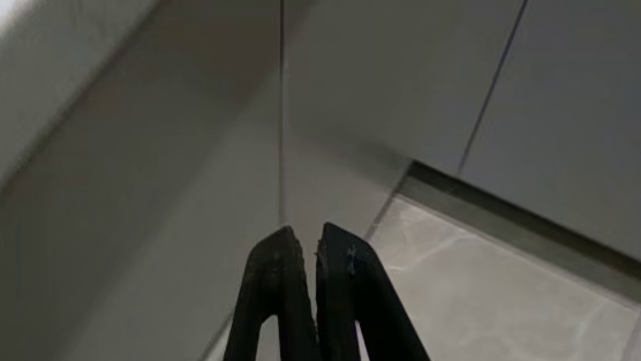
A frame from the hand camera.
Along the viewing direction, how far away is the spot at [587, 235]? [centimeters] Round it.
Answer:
Somewhere near 103 cm.
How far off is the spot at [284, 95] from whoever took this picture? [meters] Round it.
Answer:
It's 0.44 m away.
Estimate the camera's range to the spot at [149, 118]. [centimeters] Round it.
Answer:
The camera is 30 cm from the spot at [149, 118].
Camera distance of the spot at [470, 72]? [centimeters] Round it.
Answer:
About 90 cm.
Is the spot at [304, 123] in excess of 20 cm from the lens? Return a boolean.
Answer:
true
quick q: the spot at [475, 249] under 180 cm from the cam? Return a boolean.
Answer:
true
